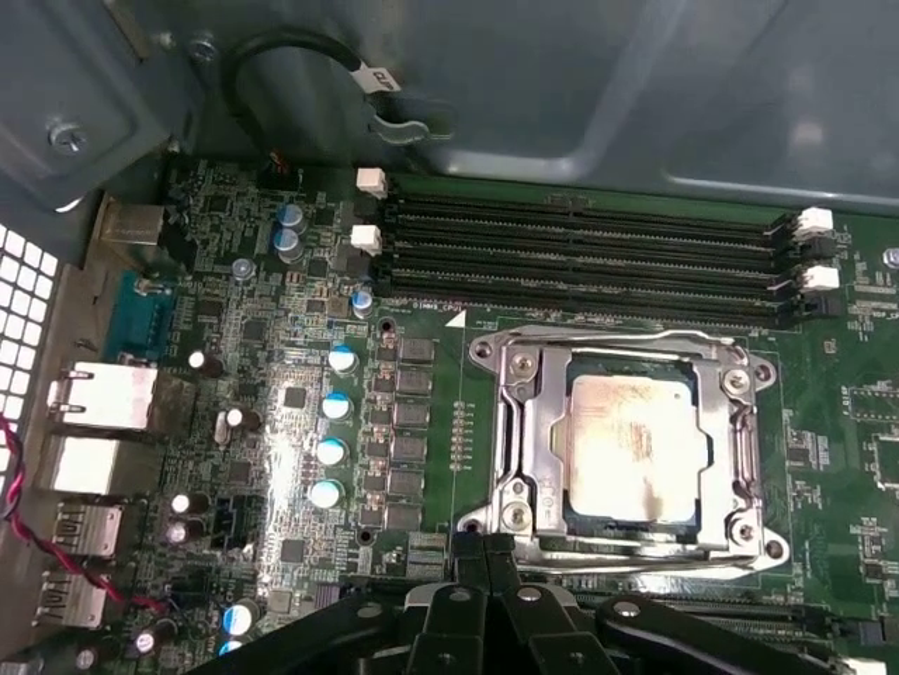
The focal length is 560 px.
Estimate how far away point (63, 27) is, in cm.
10.8
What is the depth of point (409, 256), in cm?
18.6
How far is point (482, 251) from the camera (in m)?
0.191
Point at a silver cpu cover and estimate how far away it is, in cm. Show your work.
Location: (625, 464)
Endpoints: (622, 572), (629, 334)
Apparent size = sqrt((629 - 622)^2 + (572 - 334)^2) = 238 px
Actual size: about 7.4 cm
Distance = focal length * actual size / apparent size = 560 * 7.4 / 238 = 17.4 cm
